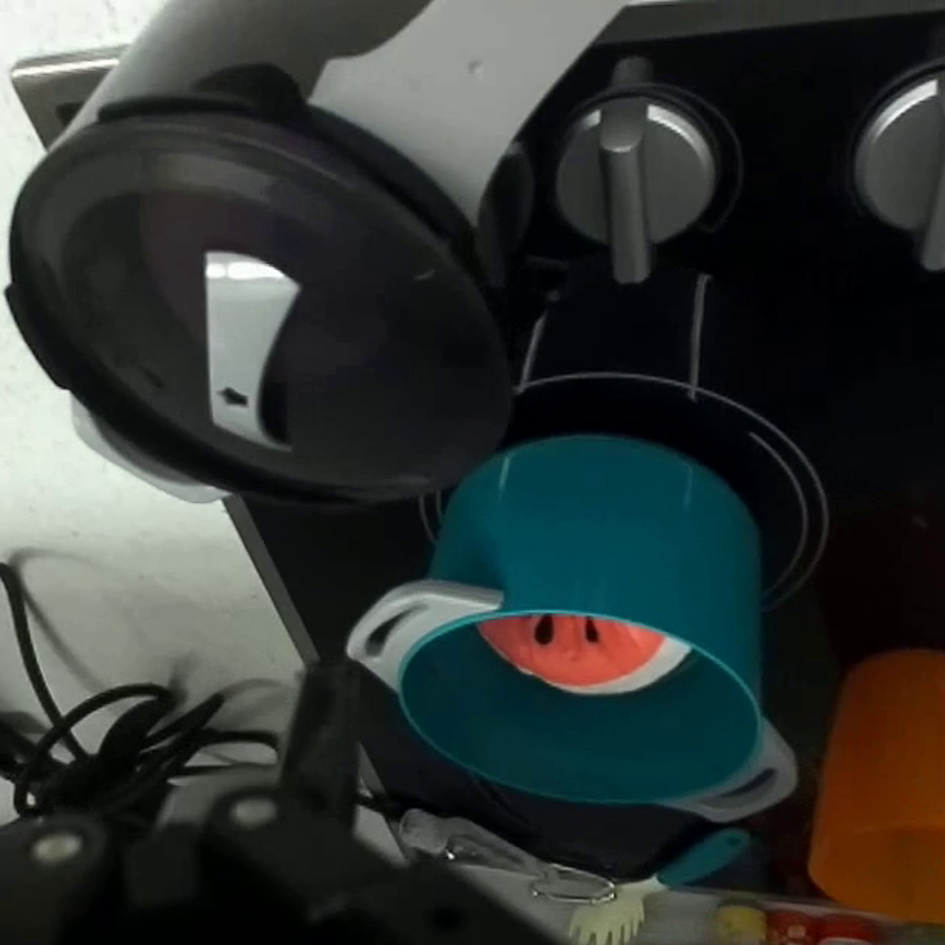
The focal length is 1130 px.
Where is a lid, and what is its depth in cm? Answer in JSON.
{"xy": [253, 312], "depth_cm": 22.2}
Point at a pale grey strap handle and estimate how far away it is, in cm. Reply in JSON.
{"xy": [424, 603], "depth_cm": 32.0}
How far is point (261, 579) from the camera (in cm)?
47.1
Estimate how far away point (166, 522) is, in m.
0.461
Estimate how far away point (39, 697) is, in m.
0.562
